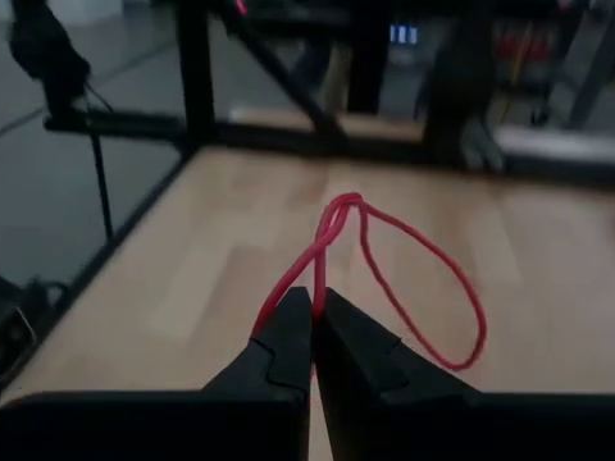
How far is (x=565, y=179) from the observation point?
2.019 ft

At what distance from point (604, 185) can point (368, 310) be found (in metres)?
0.438

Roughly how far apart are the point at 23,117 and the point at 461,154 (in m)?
2.977

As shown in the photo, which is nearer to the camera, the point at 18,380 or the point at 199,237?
the point at 18,380

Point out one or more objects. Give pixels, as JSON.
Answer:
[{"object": "red cord", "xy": [422, 274]}]

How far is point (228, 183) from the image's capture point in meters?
0.562

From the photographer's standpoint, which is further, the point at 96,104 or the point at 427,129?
the point at 96,104

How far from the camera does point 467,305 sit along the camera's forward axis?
0.406m

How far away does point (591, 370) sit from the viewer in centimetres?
35.5

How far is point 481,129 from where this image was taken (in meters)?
0.599

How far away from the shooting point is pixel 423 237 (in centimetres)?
45.9

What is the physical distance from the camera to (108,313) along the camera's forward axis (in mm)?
363

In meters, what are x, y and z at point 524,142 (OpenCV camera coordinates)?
(0.344, -0.140, 0.693)

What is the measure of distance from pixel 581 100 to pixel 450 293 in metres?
2.652

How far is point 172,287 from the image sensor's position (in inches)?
15.55

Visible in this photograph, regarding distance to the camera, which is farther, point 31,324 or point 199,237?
point 199,237

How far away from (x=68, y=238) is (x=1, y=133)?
1371 mm

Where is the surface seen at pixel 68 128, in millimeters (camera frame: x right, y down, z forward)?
(-399, -170, 660)
